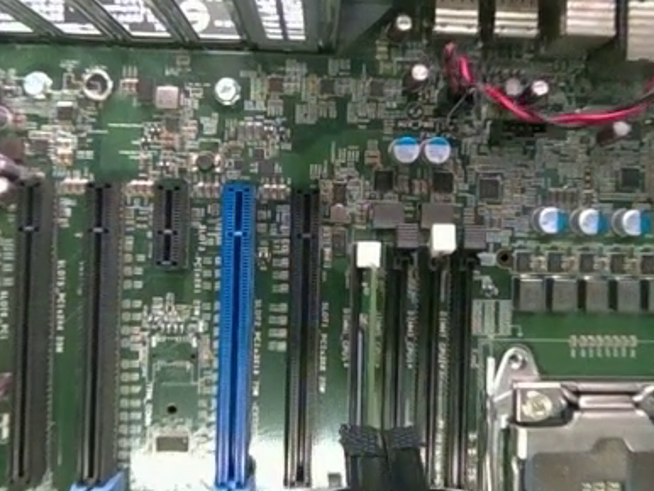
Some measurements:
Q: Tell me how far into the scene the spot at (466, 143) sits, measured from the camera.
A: 20.8 centimeters
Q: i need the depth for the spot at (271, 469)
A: 21.1 centimeters
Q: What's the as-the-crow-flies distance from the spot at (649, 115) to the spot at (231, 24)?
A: 13.5 centimeters
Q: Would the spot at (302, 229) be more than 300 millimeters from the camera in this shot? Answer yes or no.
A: no
